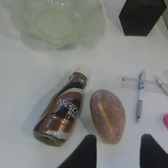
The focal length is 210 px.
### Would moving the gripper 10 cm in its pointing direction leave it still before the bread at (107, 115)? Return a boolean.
True

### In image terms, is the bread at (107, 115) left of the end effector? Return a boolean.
True

